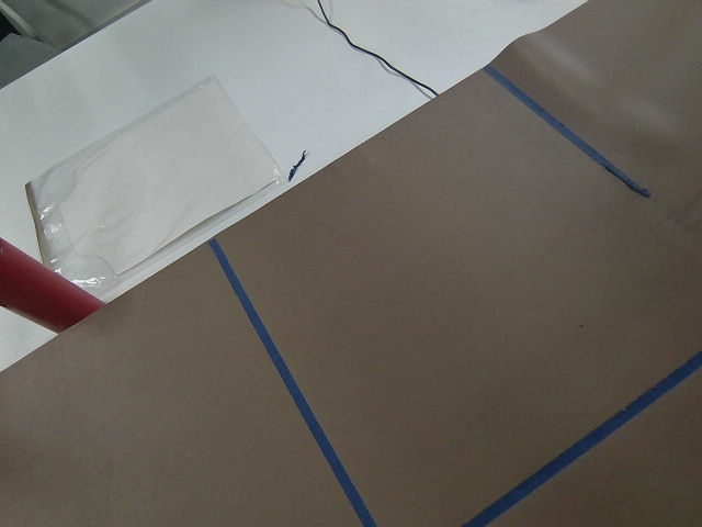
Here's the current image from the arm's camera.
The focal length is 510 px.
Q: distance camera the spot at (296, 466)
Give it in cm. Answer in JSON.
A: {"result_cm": 46.7}
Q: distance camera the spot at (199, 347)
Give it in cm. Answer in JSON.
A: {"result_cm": 54.2}
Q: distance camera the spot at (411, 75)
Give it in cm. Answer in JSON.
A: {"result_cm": 80.3}
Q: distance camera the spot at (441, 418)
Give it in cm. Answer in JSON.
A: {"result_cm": 46.0}
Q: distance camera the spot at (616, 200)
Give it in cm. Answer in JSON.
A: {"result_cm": 52.3}
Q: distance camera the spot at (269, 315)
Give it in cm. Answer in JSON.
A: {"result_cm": 54.3}
